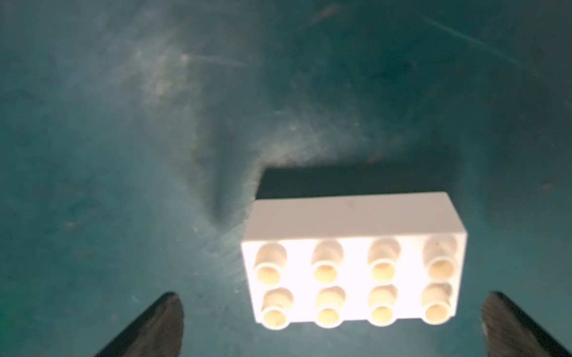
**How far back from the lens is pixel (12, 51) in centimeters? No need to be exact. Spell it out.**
Ten centimetres

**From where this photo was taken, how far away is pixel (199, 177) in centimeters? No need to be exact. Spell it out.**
Eleven centimetres

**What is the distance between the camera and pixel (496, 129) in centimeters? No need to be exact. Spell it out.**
Nine centimetres

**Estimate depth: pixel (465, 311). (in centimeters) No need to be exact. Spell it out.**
Twelve centimetres

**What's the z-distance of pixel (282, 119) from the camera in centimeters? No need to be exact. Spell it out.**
Ten centimetres

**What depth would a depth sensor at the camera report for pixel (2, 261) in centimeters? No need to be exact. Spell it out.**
Fourteen centimetres

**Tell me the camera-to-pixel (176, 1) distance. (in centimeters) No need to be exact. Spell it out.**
Eight centimetres

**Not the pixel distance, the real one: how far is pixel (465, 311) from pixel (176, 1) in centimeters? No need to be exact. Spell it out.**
Fourteen centimetres

